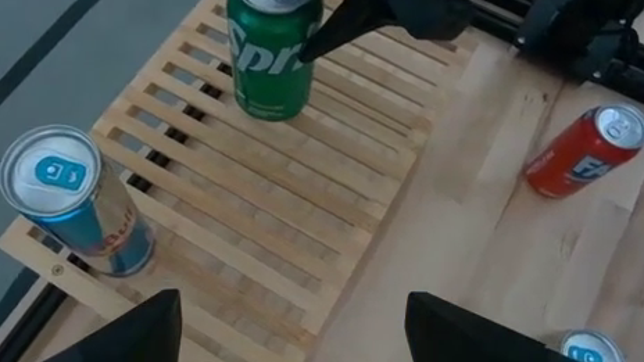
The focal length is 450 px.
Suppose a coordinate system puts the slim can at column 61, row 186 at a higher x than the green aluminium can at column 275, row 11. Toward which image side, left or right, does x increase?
Left
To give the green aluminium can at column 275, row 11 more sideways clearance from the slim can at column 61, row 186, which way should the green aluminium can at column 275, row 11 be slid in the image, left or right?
Right
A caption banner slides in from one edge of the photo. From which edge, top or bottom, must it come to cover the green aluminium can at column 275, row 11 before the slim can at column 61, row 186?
Top
